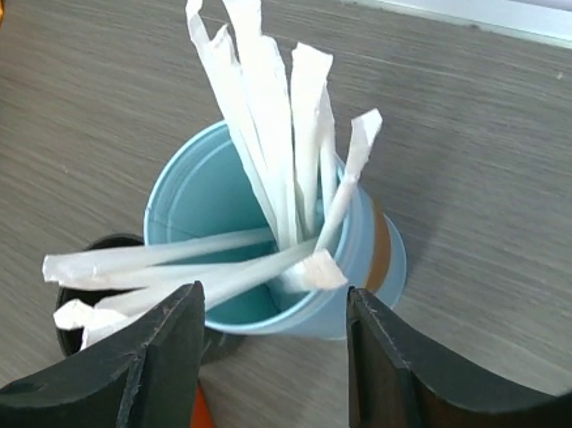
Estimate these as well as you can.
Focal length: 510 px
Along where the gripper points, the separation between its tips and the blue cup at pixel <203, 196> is 12 cm.
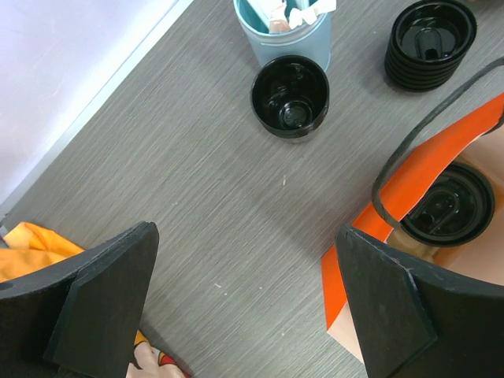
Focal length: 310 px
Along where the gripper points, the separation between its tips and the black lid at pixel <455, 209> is 10 cm.
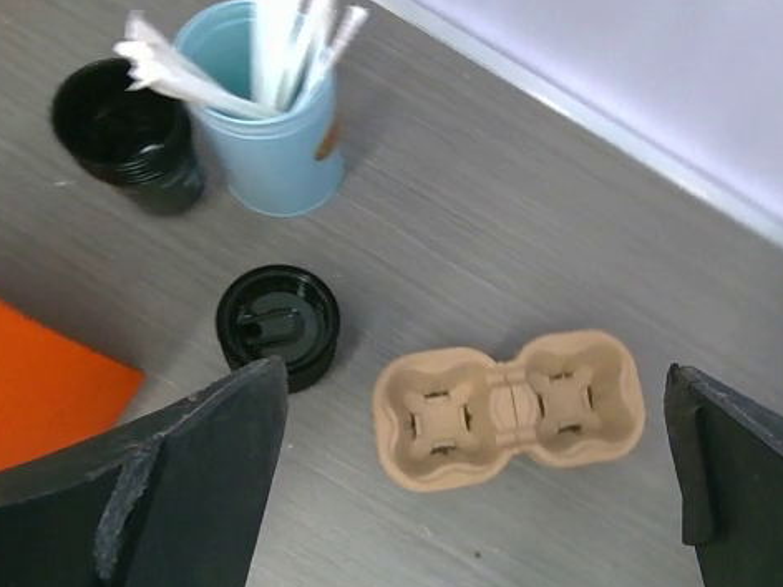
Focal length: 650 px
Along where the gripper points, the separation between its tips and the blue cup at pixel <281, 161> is 32 cm.
